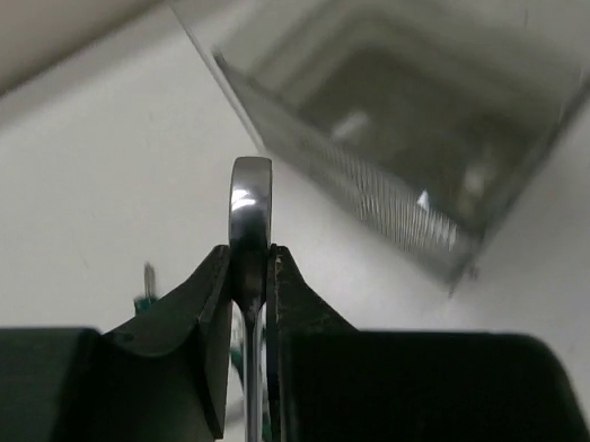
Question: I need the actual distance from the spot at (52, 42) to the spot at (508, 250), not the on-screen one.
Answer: around 620 mm

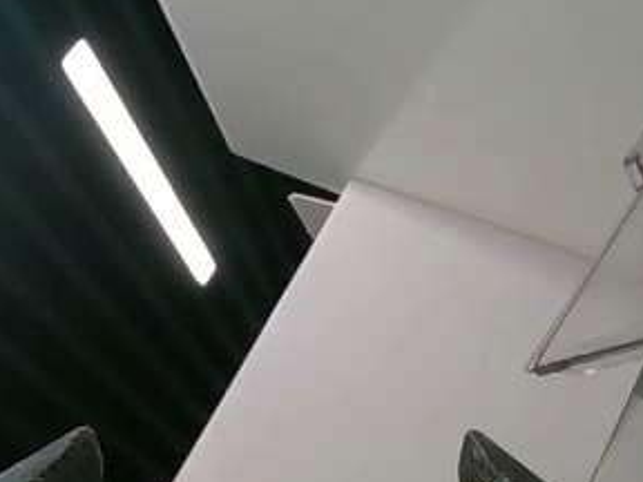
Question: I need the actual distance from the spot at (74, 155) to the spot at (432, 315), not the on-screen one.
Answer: around 1568 mm

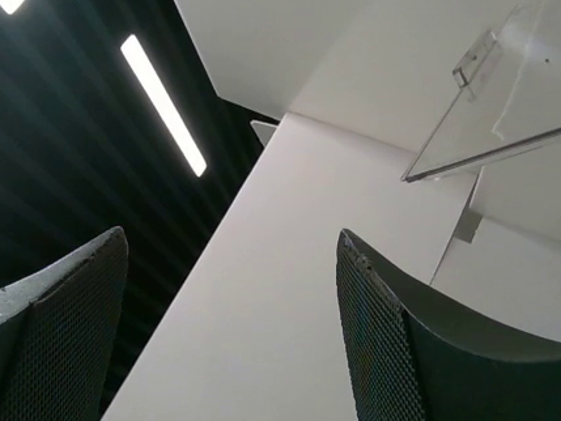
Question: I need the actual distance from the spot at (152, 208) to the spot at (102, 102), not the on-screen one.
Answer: around 807 mm

